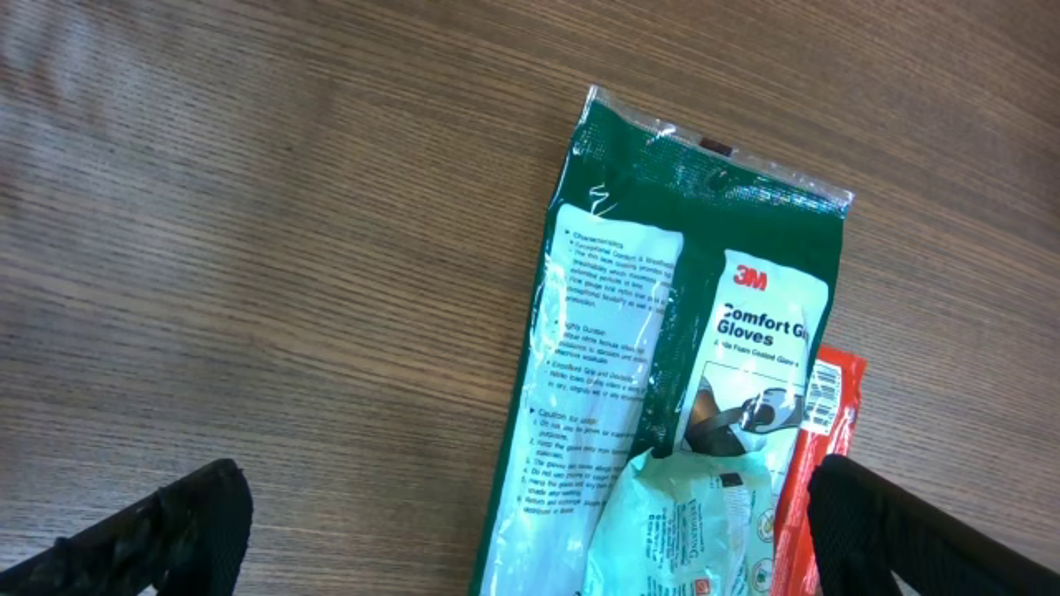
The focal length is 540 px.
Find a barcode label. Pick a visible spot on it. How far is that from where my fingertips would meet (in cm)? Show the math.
Where the fingertips would meet: pixel (528, 489), depth ≈ 9.5 cm
Barcode label: pixel (825, 378), depth ≈ 23.8 cm
Ahead = object depth − fingertip depth = 23.8 − 9.5 = 14.3 cm
Right of the fingertips ≈ 13.1 cm
Down from the fingertips ≈ 0.1 cm
Distance = √(ahead² + right² + down²) = √(14.3² + 13.1² + 0.1²) = 19.4 cm
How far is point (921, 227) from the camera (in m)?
0.261
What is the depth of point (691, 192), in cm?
21.5
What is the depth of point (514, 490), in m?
0.193
